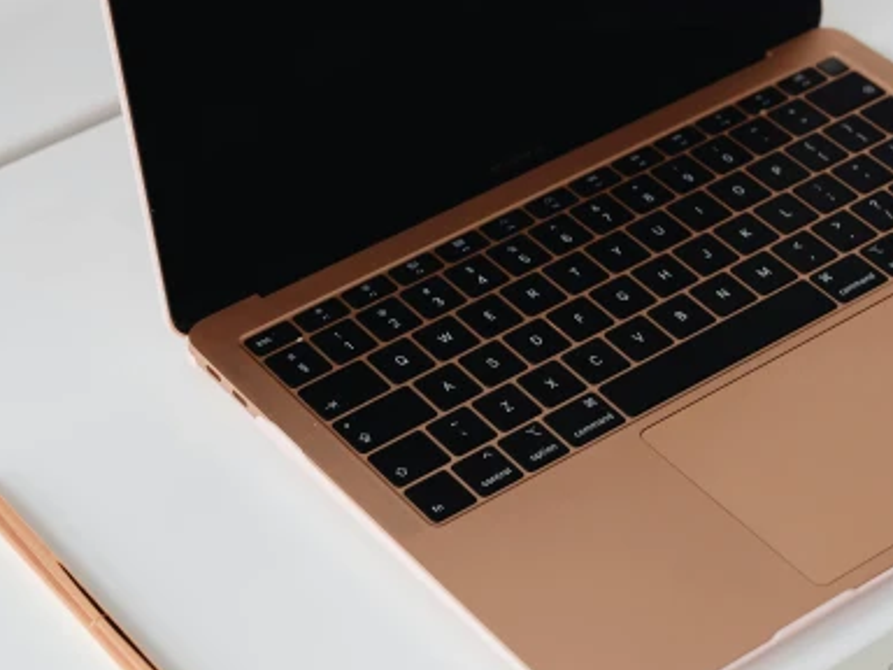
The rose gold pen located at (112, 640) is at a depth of 92 centimeters.
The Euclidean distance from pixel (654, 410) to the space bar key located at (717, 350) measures 4 centimeters.
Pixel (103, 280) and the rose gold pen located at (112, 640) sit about 20 centimeters from each other.
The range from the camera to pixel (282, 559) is 95 centimeters.
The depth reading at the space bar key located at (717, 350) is 98 centimeters.
